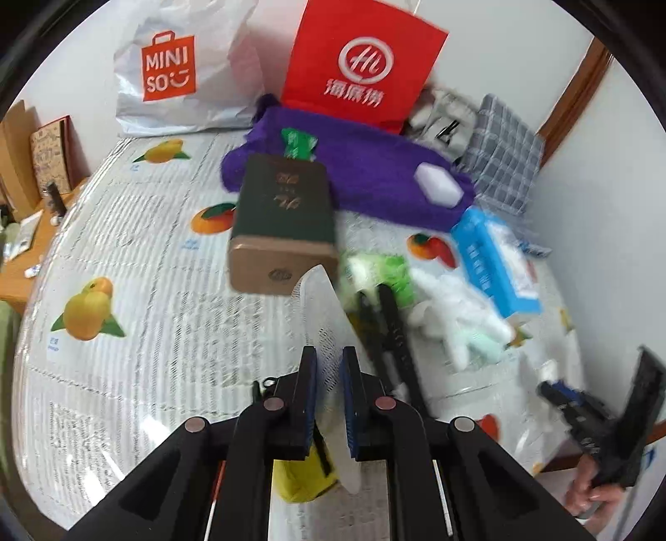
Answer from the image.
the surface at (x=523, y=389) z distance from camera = 24.2 centimetres
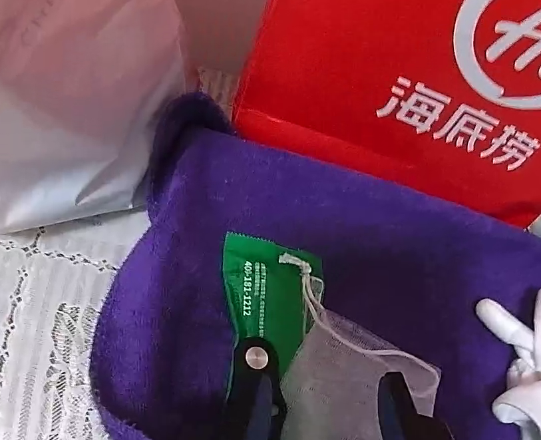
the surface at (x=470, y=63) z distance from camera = 16.1 centimetres
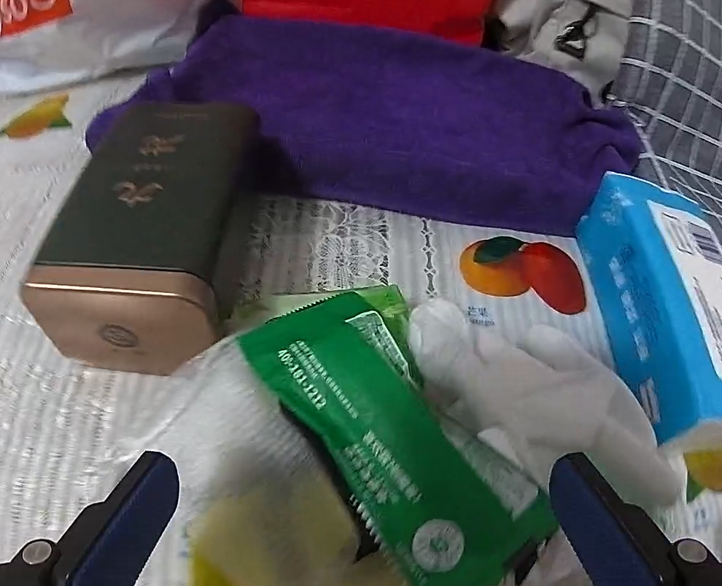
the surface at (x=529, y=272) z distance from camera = 24.9 centimetres
